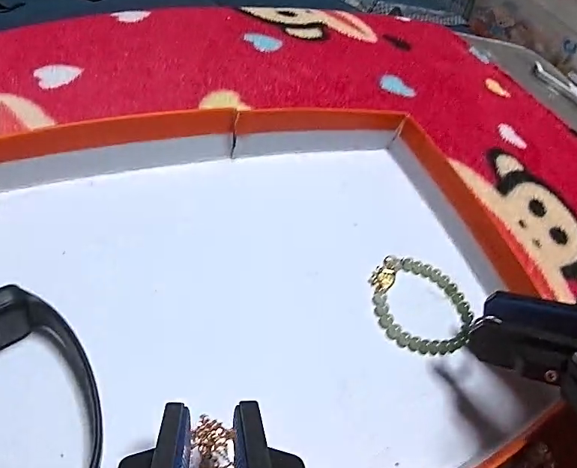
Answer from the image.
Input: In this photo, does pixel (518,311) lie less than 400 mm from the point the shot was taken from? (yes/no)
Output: yes
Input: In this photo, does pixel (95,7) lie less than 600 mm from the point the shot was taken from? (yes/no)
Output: no
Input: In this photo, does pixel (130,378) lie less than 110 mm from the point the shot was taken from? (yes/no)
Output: no
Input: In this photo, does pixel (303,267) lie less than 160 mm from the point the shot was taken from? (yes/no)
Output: no
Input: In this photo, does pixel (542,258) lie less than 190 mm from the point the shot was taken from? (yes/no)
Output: no
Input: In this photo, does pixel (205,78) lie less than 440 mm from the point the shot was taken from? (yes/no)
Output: yes
